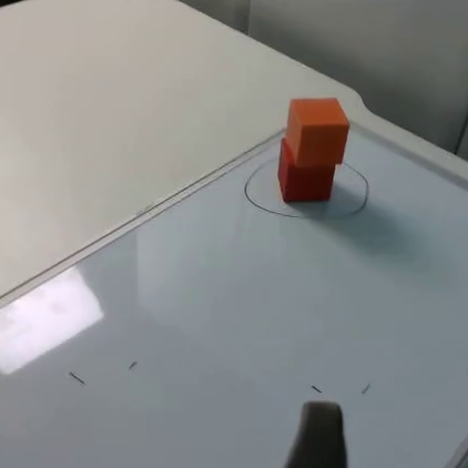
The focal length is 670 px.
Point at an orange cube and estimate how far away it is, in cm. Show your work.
Location: (318, 125)
Edge pixels: (317, 99), (317, 165)
Size in pixels = 165 - 99 = 66 px
Real size ≈ 6.5 cm
Depth = focal length · real size / size in pixels = 670 · 6.5 / 66 = 66.0 cm
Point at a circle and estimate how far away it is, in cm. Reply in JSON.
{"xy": [351, 189], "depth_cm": 74.4}
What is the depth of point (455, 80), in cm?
86.1
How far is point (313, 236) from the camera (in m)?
0.680
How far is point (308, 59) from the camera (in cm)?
101.0
